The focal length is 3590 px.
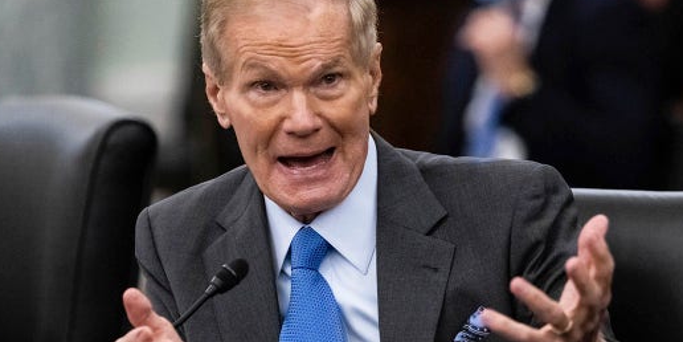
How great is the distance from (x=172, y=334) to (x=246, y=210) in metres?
0.73

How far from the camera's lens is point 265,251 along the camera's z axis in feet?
16.6

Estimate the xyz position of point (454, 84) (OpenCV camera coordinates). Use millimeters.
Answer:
(343, -263, 10892)

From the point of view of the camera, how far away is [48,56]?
60.6 ft

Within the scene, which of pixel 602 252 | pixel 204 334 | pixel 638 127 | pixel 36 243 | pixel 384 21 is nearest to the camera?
pixel 602 252

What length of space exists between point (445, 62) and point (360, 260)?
10.2 meters

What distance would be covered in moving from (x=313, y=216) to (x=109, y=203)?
1218 mm

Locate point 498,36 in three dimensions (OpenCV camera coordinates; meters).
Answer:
(0.46, -0.39, 10.42)

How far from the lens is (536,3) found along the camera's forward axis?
34.6 feet

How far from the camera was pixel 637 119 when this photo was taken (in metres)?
10.3

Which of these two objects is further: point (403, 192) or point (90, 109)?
point (90, 109)

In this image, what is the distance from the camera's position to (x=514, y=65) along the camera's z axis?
410 inches

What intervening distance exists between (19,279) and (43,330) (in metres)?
0.29

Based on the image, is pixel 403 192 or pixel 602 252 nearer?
pixel 602 252

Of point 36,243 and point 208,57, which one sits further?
point 36,243

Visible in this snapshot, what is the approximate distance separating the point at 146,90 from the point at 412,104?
4.56m

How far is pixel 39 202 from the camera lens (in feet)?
21.4

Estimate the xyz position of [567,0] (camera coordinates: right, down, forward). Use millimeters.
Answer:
(658, -496, 10480)

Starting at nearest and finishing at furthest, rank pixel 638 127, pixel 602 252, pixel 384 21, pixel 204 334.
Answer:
pixel 602 252
pixel 204 334
pixel 638 127
pixel 384 21

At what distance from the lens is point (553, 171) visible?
16.2ft

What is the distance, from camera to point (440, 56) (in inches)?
617

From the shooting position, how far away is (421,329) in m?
4.82

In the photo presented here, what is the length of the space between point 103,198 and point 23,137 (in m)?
0.52
